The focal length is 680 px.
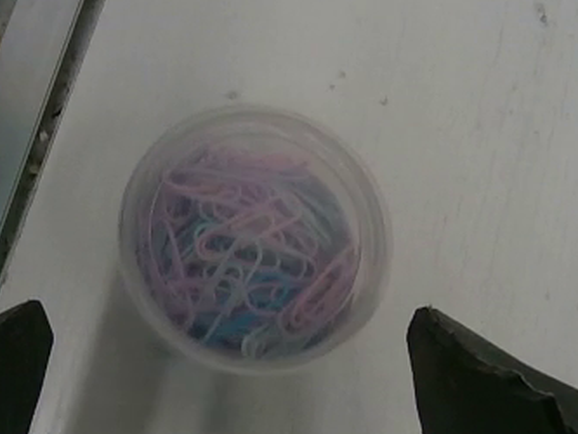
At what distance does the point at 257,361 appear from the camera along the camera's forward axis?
0.16m

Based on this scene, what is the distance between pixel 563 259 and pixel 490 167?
35 mm

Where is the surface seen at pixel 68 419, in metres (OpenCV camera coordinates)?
(-0.059, 0.054, 0.177)

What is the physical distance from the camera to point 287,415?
18.4 centimetres

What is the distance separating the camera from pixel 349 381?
0.19 metres

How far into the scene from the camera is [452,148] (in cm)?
20.9

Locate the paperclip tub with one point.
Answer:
(252, 238)

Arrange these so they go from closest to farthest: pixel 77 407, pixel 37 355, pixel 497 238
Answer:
1. pixel 37 355
2. pixel 77 407
3. pixel 497 238

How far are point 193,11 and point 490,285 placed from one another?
121 millimetres

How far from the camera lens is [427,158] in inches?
8.15

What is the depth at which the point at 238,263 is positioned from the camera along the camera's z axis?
0.540 ft

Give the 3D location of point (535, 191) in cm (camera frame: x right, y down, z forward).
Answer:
(7.4, -0.7, 20.9)

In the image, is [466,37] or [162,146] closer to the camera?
[162,146]

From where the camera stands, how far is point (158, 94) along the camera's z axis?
0.660 ft

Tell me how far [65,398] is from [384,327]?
90 millimetres

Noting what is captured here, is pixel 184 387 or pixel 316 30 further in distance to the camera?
pixel 316 30

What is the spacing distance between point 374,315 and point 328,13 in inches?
3.71

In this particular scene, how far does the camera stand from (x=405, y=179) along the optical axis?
205 mm
